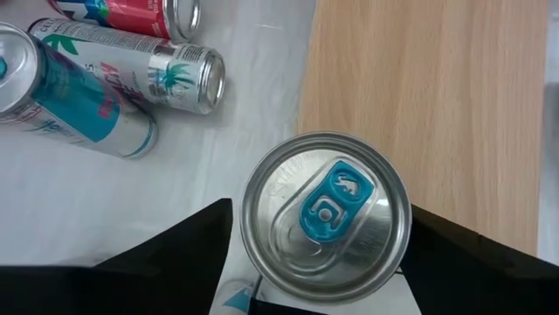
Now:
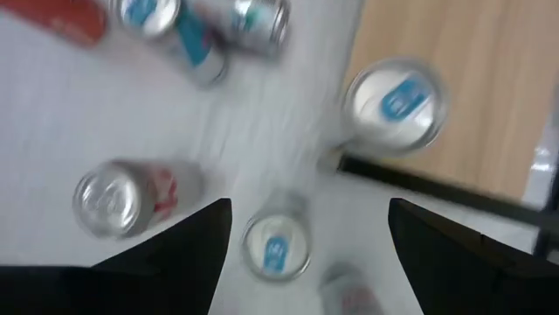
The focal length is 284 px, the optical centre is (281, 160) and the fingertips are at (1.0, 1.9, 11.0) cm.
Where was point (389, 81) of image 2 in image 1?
[313, 170]
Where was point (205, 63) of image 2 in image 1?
[112, 136]
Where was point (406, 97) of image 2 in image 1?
[339, 196]
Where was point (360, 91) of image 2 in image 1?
[268, 188]
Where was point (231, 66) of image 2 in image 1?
[162, 131]
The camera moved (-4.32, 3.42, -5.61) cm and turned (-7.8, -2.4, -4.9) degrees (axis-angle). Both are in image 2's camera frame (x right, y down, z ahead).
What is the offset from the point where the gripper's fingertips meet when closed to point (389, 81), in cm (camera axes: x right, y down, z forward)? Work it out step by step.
Match in image 1: (313, 170)
Lens distortion: small
Corrected for the turn = (313, 170) rotated by (7.8, 2.4, 4.9) degrees = (326, 134)
Shift in x = 326 - 389 = -63 px
Pixels from centre = 326 - 281 = 45 px
Depth = (focal length × move right - pixels from centre × move ahead) / shift = (284 × (-4.32) - 45 × (-5.61)) / (-63) = (-1226.88 - (-252.45)) / (-63) = -974.43 / (-63) = 15.5 cm
Right of the camera = (x - centre x) × depth / focal length = (389 - 281) × 15.5 / 284 = 5.9 cm
Down from the camera = (y - centre y) × depth / focal length = (81 - 160) × 15.5 / 284 = -4.3 cm
Offset = (right, down, depth) - fingertips = (5.9, -4.3, 15.5) - (1.0, 1.9, 11.0) = (4.9, -6.2, 4.5) cm
Between the fingers? no
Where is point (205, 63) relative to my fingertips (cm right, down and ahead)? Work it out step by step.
Match in image 1: (112, 136)
Lens distortion: small
Corrected for the turn = (112, 136) rotated by (7.8, 2.4, 4.9) degrees = (128, 83)
Shift in x = 128 - 205 = -77 px
Pixels from centre = 128 - 281 = -153 px
Depth = (focal length × move right - pixels from centre × move ahead) / shift = (284 × (-4.32) - (-153) × (-5.61)) / (-77) = (-1226.88 - 858.33) / (-77) = -2085.21 / (-77) = 27.1 cm
Right of the camera = (x - centre x) × depth / focal length = (205 - 281) × 27.1 / 284 = -7.3 cm
Down from the camera = (y - centre y) × depth / focal length = (63 - 160) × 27.1 / 284 = -9.3 cm
Offset = (right, down, depth) - fingertips = (-7.3, -9.3, 27.1) - (1.0, 1.9, 11.0) = (-8.3, -11.2, 16.1) cm
Between the fingers? no
